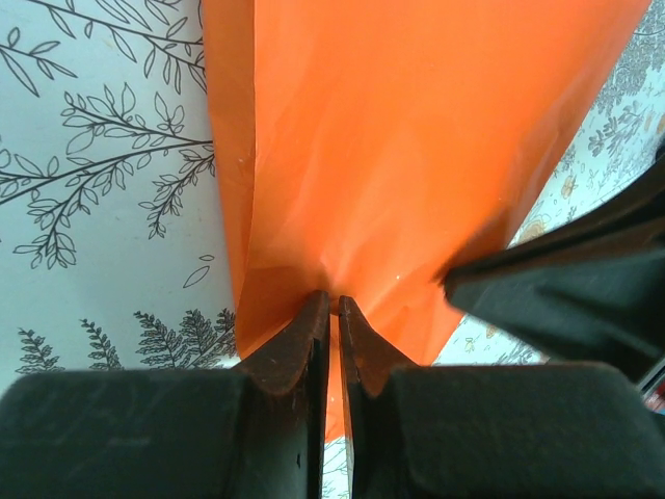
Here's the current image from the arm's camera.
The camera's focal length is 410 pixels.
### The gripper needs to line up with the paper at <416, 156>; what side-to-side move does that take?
right 32 mm

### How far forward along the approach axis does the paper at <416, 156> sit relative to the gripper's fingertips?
49 mm

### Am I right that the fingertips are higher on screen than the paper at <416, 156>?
no

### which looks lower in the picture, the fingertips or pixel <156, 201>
the fingertips

